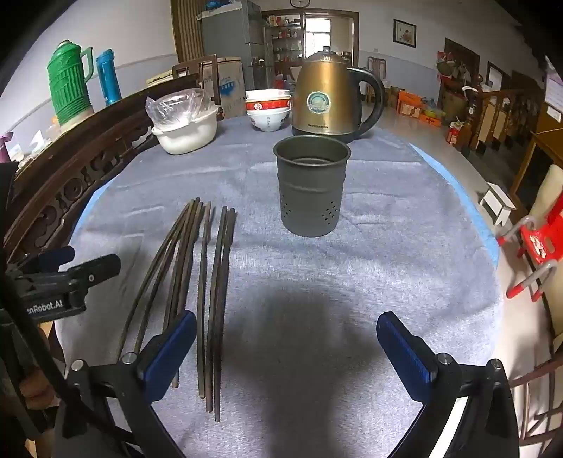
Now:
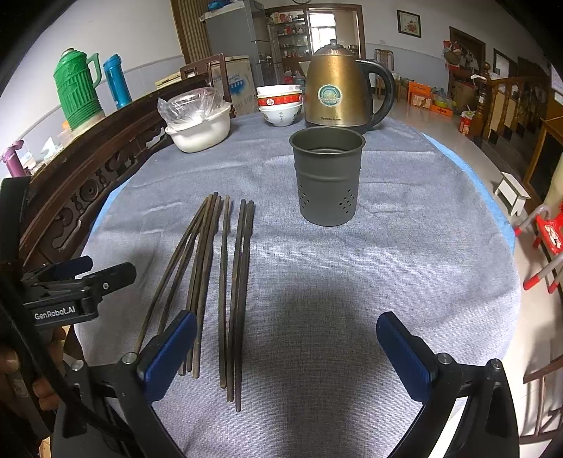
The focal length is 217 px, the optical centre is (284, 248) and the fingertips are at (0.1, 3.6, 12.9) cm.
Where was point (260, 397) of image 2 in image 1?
[238, 408]
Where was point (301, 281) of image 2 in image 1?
[279, 293]
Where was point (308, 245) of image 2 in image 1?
[288, 256]
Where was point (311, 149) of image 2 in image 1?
[295, 159]
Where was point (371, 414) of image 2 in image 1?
[349, 426]
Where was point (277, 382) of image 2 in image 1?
[255, 394]
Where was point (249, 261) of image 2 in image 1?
[228, 271]
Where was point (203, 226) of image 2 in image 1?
[183, 232]
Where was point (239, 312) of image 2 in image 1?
[218, 323]
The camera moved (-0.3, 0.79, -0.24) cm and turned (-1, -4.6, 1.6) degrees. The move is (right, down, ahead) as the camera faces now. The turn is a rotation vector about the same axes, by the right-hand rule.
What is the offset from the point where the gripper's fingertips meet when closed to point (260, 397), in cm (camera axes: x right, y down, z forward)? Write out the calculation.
In image 1: (238, 408)
Lens distortion: too large to triangulate
Depth ≈ 15.2 cm
Right of the camera ≈ -2.1 cm
Down from the camera ≈ 12.6 cm
Offset = (right, down, depth) − fingertips = (-2.1, 12.6, 15.2) − (0.1, 3.6, 12.9) = (-2.2, 9.0, 2.3) cm
Between the fingers? no
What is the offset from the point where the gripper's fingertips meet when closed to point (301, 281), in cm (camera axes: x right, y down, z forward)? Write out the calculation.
In image 1: (279, 293)
Lens distortion: small
Corrected for the turn = (279, 293) rotated by (1, 4.6, -1.6) degrees = (298, 289)
Shift in y = 289 − 281 = 8 px, too small to triangulate
Depth ≈ 21.9 cm
Right of the camera = (x − centre x) × depth / focal length = (301 − 284) × 21.9 / 217 = 1.7 cm
Down from the camera = (y − centre y) × depth / focal length = (281 − 248) × 21.9 / 217 = 3.3 cm
Offset = (right, down, depth) − fingertips = (1.7, 3.3, 21.9) − (0.1, 3.6, 12.9) = (1.6, -0.3, 9.0) cm
Between the fingers? no
